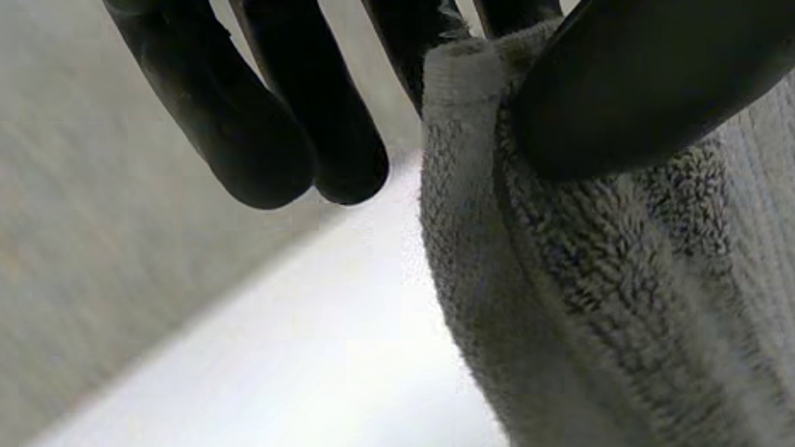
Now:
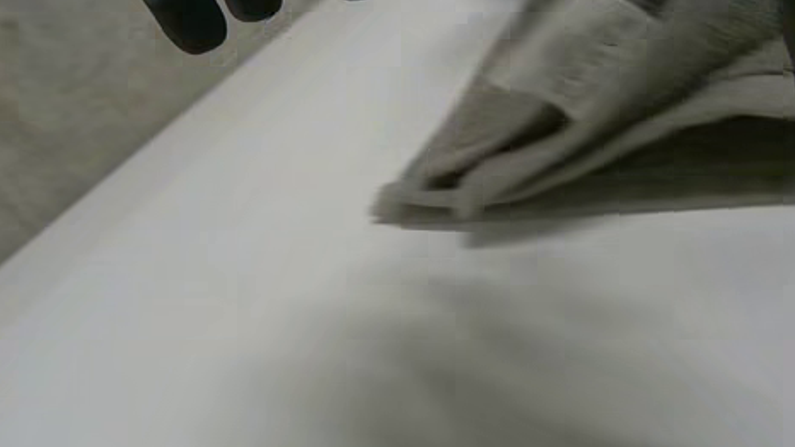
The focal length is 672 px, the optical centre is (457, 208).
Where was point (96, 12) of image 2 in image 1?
[329, 22]
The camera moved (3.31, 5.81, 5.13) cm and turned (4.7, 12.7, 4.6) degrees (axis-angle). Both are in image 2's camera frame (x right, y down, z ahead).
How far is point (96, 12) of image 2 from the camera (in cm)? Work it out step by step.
Match in image 1: (329, 22)
Lens distortion: small
With the camera's turn undone = (329, 22) rotated by (-4.7, -12.7, -4.6) degrees = (156, 87)
Shift in y = 87 - 12 = 75 px
Pixels from centre = 87 - 208 = -121 px
Depth = (focal length * move down - pixels from centre * move ahead) / shift = (672 * 5.81 - (-121) * 5.13) / 75 = (3904.32 - (-620.73)) / 75 = 4525.05 / 75 = 60.3 cm
